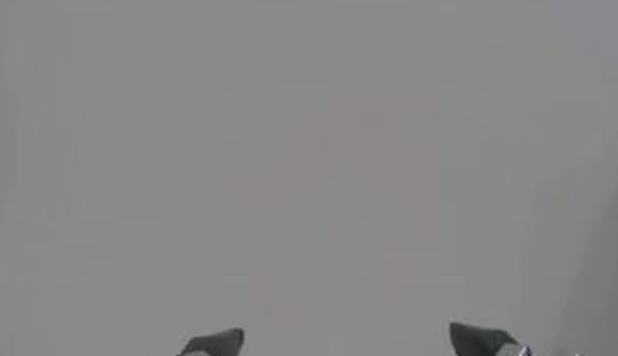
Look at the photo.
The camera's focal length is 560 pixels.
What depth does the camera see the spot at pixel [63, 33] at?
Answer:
It's about 563 mm away.
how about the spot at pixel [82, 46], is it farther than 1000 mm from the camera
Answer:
no
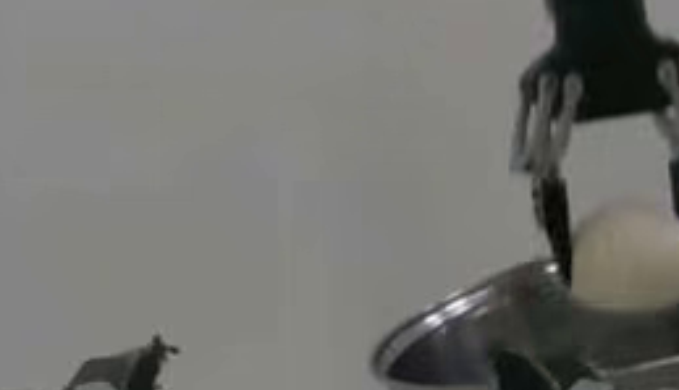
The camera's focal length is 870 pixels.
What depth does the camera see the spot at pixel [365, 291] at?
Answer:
It's about 692 mm away.
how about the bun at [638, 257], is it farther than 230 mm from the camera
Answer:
yes
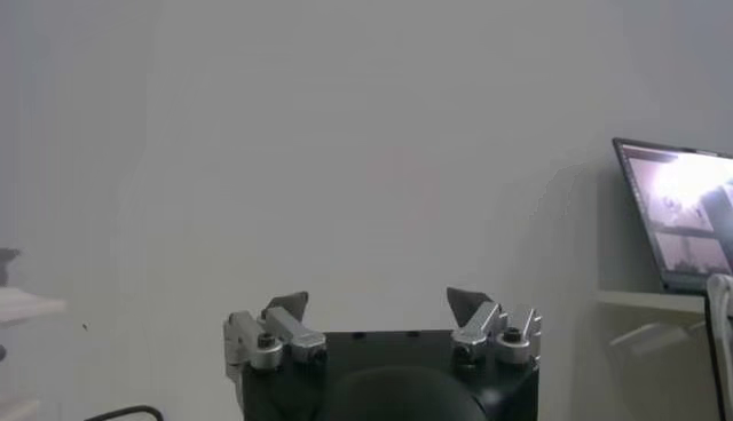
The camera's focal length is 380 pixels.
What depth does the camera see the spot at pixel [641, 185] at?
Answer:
It's about 651 mm away.
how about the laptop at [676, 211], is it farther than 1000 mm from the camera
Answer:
no
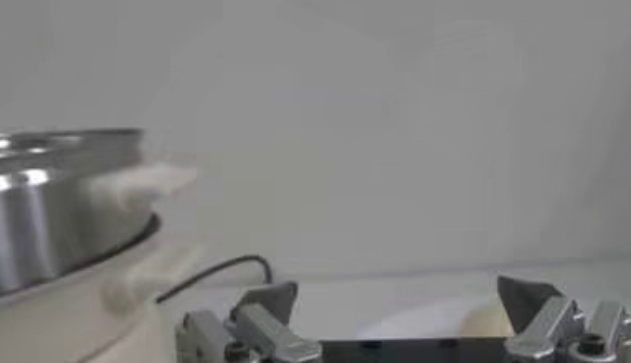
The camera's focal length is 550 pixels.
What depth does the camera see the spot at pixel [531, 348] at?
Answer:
It's about 143 mm away.
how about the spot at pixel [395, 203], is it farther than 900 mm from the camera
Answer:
no
